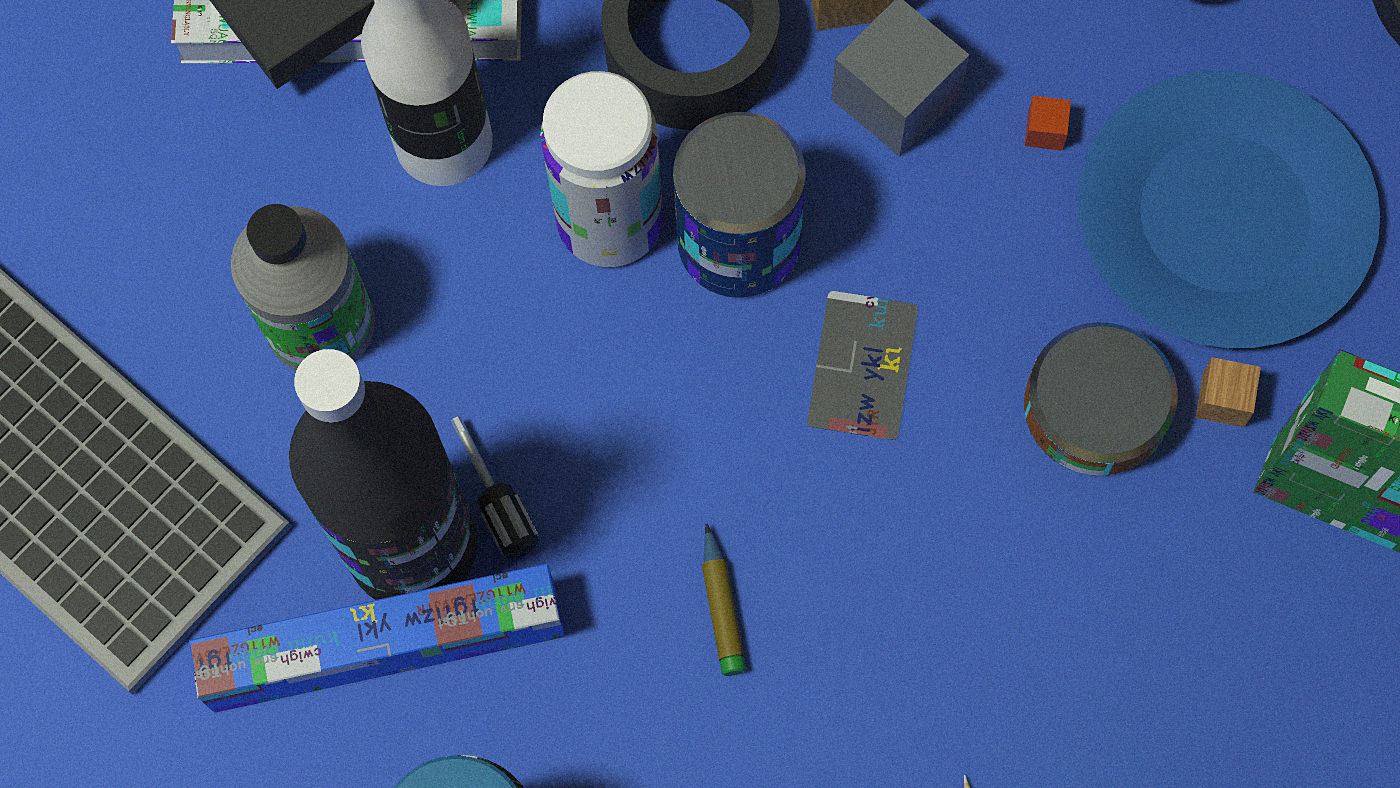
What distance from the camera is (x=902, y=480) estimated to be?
1389 millimetres

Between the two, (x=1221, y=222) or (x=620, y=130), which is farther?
(x=1221, y=222)

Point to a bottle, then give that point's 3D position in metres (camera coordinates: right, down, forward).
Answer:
(378, 480), at (-0.158, 0.042, 1.171)

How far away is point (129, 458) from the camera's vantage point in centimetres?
138.3

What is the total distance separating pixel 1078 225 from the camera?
4.716ft

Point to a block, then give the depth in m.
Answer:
[1047, 123], 1.433 m

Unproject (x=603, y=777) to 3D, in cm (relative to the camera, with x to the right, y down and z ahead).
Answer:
(-5.4, 21.5, 133.8)

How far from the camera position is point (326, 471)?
1167 millimetres

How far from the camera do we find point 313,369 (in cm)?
109.7

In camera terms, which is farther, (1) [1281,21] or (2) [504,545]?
(1) [1281,21]

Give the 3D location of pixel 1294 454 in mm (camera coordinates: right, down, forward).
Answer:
(324, 33, 1302)

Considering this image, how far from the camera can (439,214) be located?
1446 mm

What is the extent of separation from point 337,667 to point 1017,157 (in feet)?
1.671

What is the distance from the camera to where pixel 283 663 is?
4.312 ft

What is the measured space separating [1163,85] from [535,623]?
50.4cm

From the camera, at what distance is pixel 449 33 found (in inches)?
51.52

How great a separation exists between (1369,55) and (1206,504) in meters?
0.309

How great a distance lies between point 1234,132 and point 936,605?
0.348 m
